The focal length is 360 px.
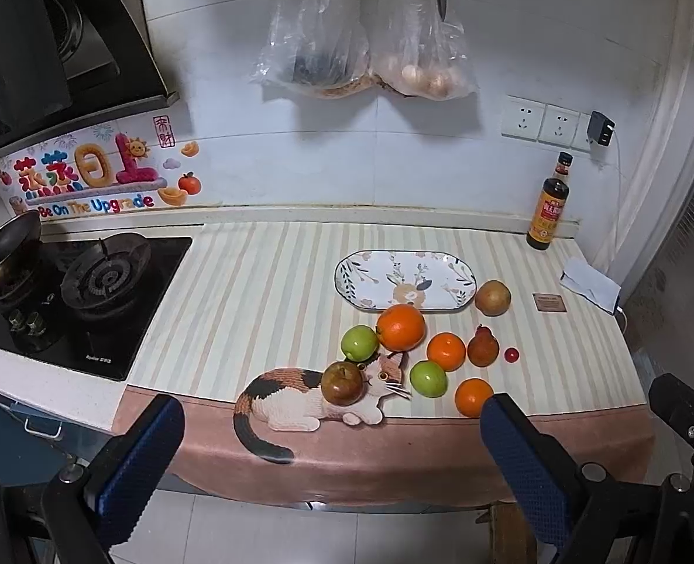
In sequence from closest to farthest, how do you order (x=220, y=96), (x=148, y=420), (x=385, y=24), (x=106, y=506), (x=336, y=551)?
(x=106, y=506) → (x=148, y=420) → (x=385, y=24) → (x=220, y=96) → (x=336, y=551)

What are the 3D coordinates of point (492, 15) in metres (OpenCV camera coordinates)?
(0.274, -0.490, 0.486)

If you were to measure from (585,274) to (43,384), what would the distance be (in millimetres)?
1213

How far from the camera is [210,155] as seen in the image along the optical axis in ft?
2.434

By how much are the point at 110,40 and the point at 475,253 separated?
867mm

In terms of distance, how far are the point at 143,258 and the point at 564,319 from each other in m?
0.920

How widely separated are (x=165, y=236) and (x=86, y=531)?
90.7 cm

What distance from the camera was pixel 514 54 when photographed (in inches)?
21.16

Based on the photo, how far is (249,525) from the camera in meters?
1.000

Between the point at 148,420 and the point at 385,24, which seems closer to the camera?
the point at 148,420

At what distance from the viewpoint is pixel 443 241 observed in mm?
812

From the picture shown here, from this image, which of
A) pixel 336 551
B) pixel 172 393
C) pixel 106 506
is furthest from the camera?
pixel 336 551

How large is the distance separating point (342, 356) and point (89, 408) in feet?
1.590

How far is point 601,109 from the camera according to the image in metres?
0.579

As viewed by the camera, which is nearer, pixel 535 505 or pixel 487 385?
pixel 535 505

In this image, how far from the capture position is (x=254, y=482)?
0.526 metres

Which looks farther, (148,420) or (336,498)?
(336,498)

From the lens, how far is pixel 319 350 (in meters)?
0.610

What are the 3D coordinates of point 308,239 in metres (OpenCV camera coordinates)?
(-0.088, -0.097, 0.815)

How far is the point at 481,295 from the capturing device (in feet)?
2.121

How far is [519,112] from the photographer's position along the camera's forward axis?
2.047 feet

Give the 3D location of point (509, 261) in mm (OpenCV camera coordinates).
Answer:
(372, -47, 765)

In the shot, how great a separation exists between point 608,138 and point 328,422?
2.572ft
